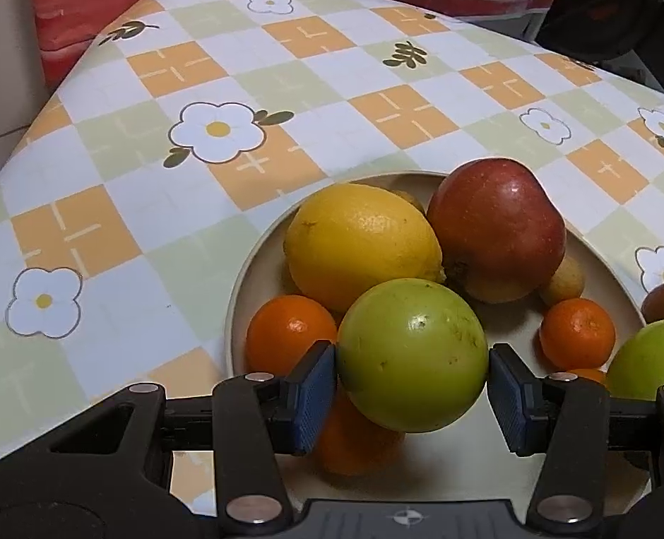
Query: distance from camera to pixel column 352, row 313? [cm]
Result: Depth: 14.8 cm.
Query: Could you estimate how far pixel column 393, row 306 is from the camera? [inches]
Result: About 5.5 in.
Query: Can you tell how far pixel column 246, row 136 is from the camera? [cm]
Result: Its depth is about 29.3 cm.
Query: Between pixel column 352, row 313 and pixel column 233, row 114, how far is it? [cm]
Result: ~19.7 cm
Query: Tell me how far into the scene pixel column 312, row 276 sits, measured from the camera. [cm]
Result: About 19.9 cm.
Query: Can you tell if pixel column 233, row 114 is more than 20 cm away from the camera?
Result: Yes.
